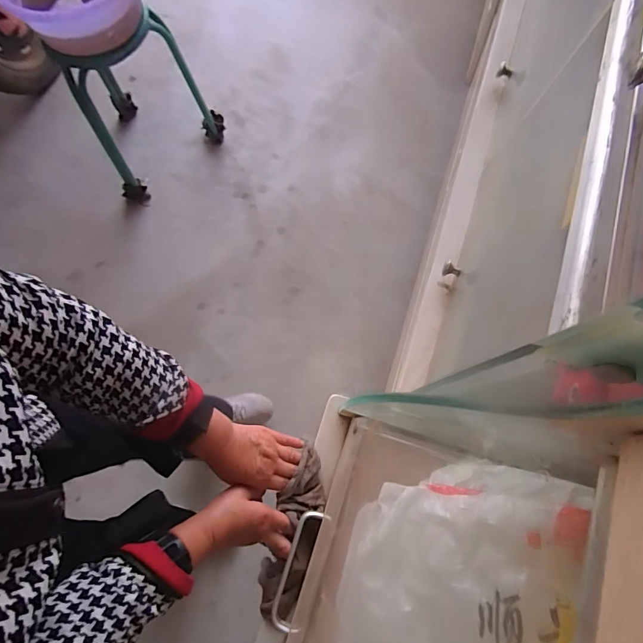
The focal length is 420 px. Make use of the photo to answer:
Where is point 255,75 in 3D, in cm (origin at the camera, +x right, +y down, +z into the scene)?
(-24.0, -88.7, 157.5)

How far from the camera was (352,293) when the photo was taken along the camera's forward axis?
1295 mm

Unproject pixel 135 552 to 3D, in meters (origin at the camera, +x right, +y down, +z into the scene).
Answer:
(-0.183, 0.227, 0.397)

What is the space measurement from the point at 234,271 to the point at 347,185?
48.7 centimetres

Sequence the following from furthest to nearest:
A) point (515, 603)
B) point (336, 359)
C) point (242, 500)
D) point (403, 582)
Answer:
point (336, 359)
point (242, 500)
point (403, 582)
point (515, 603)

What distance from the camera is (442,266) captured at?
623 millimetres

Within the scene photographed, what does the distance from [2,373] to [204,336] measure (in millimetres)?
1036

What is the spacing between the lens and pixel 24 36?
4.669ft

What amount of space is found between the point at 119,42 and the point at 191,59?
0.561 m

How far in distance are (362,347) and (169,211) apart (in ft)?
2.561

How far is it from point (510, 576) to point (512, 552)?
0.019 metres

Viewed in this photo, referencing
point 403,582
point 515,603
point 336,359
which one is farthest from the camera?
point 336,359

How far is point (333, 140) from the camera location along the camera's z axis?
148.7 cm

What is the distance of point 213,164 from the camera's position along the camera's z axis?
1.487 meters

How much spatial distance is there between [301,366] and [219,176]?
0.728m

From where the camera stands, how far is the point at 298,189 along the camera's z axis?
4.689 feet

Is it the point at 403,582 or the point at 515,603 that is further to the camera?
the point at 403,582

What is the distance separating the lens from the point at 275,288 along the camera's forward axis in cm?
131.4

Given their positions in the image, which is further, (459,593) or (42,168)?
(42,168)

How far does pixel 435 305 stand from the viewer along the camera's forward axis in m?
0.638

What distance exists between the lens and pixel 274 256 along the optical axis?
1.343 meters

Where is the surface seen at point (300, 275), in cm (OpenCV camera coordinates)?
(-6.6, -14.3, 132.9)

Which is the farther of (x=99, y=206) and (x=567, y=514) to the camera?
(x=99, y=206)
